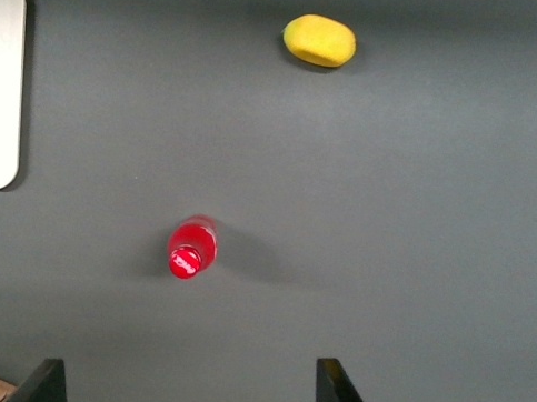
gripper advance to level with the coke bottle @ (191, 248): 24 centimeters
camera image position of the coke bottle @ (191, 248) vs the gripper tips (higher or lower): higher
